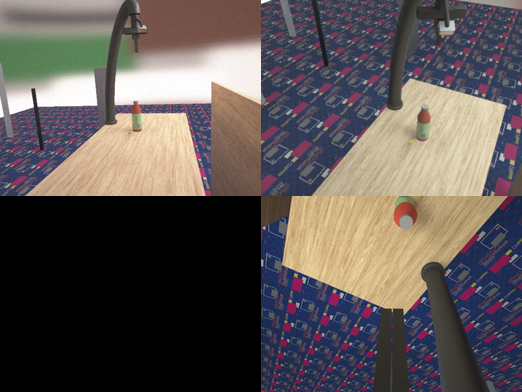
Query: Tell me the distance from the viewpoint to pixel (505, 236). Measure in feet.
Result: Looks like 4 ft.
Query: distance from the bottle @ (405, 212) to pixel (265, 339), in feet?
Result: Approximately 9 ft.
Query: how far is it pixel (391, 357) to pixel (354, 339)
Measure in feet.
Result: ~2 ft
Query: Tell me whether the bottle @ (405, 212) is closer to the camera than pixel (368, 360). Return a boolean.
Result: true
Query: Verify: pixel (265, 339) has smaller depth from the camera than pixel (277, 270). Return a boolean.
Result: false
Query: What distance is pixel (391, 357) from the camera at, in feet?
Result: Around 8 ft.
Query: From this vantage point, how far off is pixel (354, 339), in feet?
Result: I'd estimate 7 ft.
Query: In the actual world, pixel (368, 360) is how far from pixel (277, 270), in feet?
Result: Estimated: 6 ft.
